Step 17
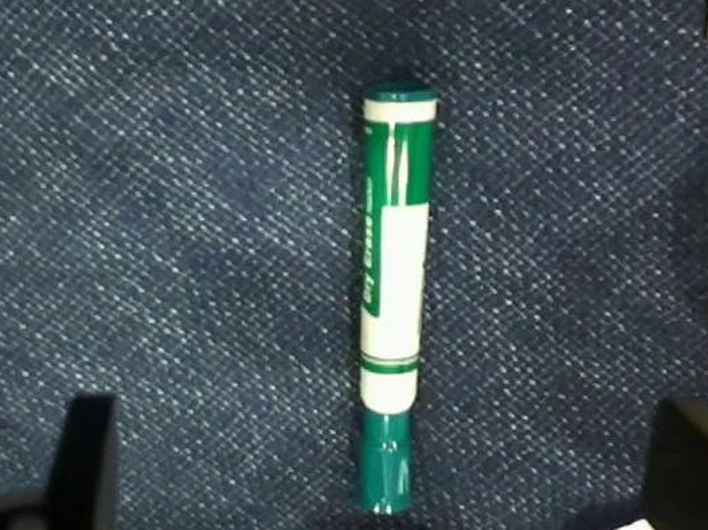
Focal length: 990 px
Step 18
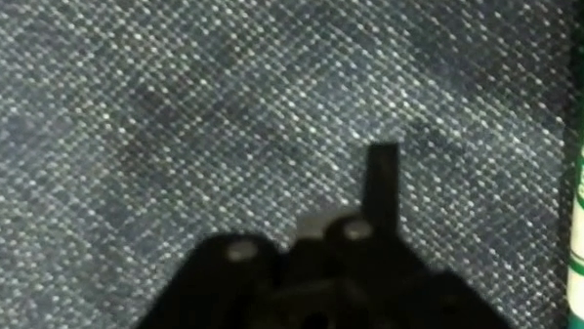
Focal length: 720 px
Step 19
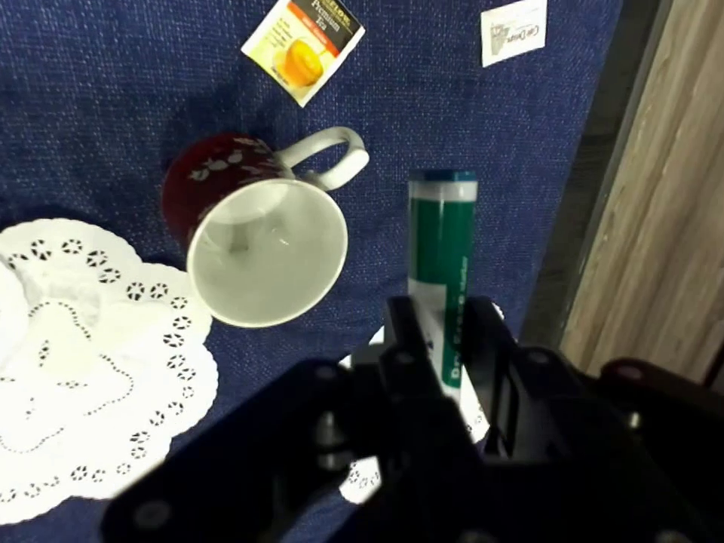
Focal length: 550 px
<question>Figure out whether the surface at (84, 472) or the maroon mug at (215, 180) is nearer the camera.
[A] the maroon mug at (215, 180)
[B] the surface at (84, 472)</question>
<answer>A</answer>
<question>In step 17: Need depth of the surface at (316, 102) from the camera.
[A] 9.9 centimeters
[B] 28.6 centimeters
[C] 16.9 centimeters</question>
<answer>B</answer>
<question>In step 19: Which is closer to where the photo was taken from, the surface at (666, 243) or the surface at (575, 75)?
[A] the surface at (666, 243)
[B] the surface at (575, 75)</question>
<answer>B</answer>
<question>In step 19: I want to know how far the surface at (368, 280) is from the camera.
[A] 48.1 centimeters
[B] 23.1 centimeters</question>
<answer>A</answer>
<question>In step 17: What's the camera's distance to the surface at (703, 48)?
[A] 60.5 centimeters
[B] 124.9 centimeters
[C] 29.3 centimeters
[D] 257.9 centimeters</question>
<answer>C</answer>
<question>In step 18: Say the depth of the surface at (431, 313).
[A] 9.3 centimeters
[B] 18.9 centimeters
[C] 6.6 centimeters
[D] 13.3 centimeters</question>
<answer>A</answer>
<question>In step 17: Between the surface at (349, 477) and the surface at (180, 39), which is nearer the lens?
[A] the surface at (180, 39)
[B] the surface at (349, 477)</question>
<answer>A</answer>
